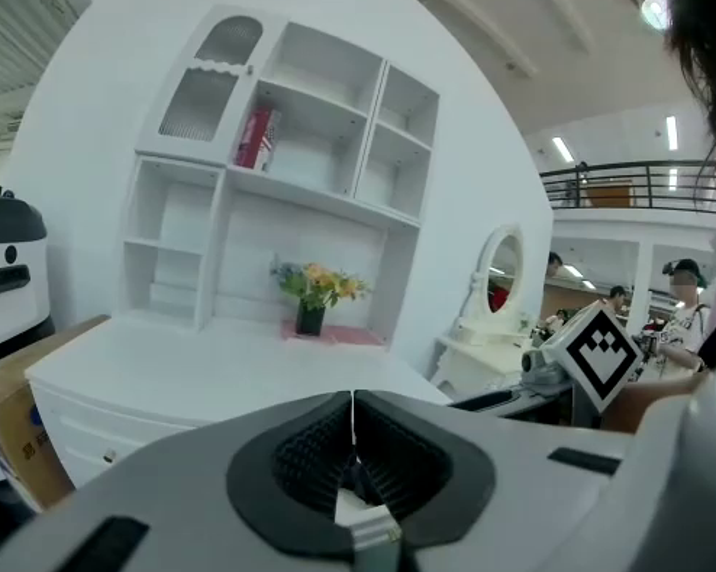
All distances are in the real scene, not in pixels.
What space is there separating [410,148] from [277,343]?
906mm

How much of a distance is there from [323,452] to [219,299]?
868 mm

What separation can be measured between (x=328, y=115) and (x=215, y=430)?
0.91 metres

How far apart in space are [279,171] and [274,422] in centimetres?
93.4

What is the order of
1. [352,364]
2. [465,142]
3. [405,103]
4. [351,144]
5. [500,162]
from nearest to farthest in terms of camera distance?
[352,364]
[351,144]
[405,103]
[465,142]
[500,162]

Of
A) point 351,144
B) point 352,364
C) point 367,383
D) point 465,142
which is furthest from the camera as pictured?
point 465,142

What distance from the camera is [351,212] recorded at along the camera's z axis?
0.82m

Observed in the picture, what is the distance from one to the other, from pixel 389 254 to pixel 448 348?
2.315 feet

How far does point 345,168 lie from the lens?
0.77 m

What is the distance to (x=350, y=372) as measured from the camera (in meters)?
0.61

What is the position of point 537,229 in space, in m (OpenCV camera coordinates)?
(1.650, -0.520, 1.684)

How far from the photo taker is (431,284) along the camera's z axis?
1202 millimetres

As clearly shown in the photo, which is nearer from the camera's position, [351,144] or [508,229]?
[351,144]

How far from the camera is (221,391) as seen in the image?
370mm

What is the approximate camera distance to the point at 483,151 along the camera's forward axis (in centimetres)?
122.1

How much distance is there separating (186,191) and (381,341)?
1001 millimetres

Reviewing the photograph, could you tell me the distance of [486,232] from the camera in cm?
134.8

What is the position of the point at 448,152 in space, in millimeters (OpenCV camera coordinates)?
(520, -757, 1092)

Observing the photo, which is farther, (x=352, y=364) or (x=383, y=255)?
(x=383, y=255)

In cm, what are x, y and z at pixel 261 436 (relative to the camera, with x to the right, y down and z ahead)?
(-3.3, 5.2, 6.2)

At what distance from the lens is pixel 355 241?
97.4cm

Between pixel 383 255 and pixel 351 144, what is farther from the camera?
pixel 383 255

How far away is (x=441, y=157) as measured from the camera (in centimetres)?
107.4
